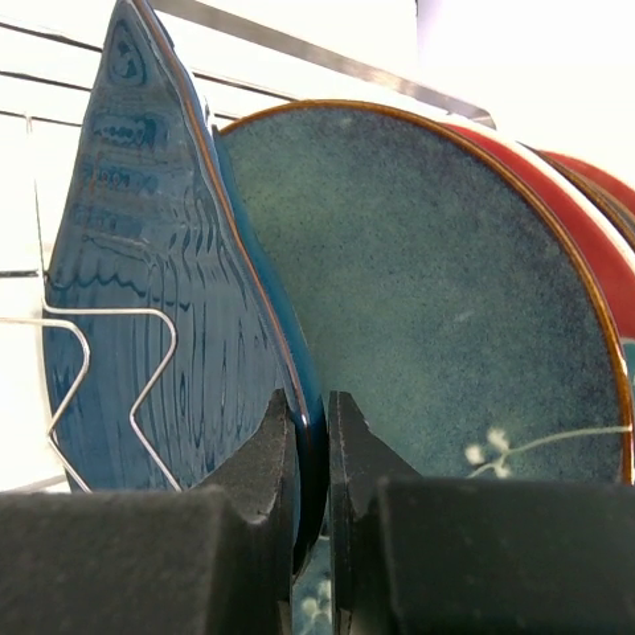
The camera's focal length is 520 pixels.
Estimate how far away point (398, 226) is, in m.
0.167
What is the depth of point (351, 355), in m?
0.189
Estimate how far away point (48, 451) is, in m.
0.236
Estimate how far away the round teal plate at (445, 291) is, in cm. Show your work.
True size ≈ 10.9 cm
Edge pixels: (357, 107), (498, 430)
Size in pixels = √((498 − 357)² + (430 − 107)²) = 352 px
Depth = focal length × true size / size in pixels = 520 × 10.9 / 352 = 16.1 cm
